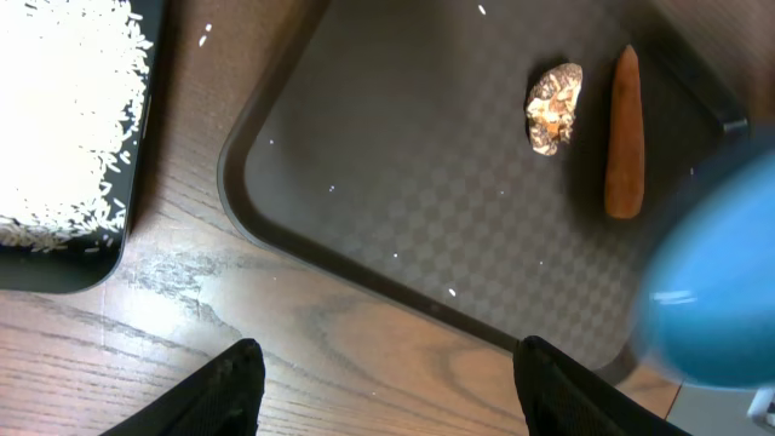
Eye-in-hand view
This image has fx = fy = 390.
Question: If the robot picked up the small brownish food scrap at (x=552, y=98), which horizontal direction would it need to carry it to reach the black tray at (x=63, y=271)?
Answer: Left.

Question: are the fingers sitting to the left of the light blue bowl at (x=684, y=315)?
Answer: Yes.

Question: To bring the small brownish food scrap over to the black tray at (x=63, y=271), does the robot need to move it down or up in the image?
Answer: Down.

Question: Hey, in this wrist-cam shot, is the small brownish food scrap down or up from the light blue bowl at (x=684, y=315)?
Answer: Up.

